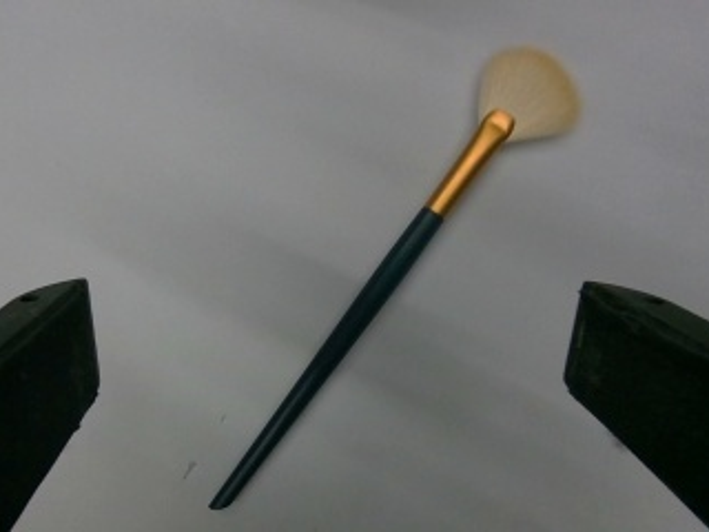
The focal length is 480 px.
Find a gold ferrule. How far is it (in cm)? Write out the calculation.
Pixel: (495, 129)
Edges: (429, 209), (506, 114)
Size in the image = sqrt((506 - 429)^2 + (209 - 114)^2) = 122 px
Real size ≈ 3.5 cm
Distance from the camera = focal length * real size / size in the image = 480 * 3.5 / 122 = 13.8 cm
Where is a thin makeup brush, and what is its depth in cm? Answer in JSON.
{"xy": [528, 98], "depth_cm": 14.2}
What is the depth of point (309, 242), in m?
0.149
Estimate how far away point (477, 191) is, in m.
0.143
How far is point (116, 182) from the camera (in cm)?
16.1
